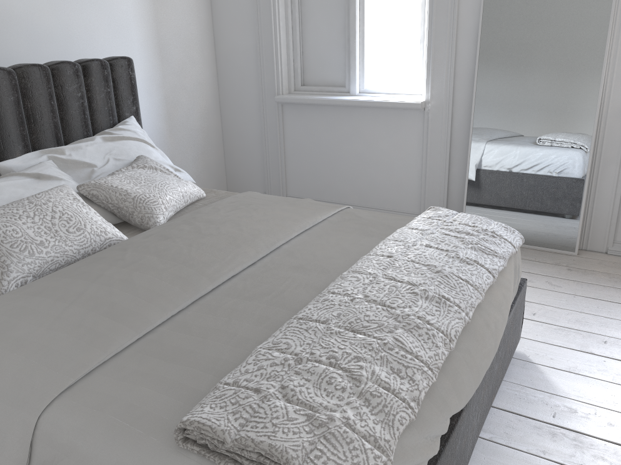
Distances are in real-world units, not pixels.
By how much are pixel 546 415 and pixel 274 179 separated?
9.09 feet

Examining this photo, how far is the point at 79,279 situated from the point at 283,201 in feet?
3.19

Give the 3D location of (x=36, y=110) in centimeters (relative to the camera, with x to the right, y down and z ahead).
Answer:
(-122, -54, 247)

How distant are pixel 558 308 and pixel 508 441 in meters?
1.01

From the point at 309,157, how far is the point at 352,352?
9.57 feet

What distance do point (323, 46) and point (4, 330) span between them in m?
3.01

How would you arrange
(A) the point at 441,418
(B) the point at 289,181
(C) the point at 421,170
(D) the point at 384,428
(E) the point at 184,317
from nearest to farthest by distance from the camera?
1. (D) the point at 384,428
2. (A) the point at 441,418
3. (E) the point at 184,317
4. (C) the point at 421,170
5. (B) the point at 289,181

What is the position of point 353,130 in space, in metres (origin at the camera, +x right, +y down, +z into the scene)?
(0.29, -0.70, 3.78)

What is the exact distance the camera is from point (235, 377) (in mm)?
1171

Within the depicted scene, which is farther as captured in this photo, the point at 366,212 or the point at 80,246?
the point at 366,212

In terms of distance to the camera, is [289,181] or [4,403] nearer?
[4,403]

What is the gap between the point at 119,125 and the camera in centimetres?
283

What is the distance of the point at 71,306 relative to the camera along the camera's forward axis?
1.51 meters

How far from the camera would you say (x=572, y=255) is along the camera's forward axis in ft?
10.4

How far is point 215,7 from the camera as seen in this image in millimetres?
4033

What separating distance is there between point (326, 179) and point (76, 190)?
6.86ft

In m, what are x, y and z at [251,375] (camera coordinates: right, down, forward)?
(-0.13, 0.30, 1.18)

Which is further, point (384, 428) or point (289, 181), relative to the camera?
point (289, 181)

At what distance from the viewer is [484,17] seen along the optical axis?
3105mm

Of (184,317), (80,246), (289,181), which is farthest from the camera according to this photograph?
(289,181)

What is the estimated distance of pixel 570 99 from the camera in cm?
299

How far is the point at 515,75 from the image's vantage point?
3099 mm

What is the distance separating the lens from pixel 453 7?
3187mm
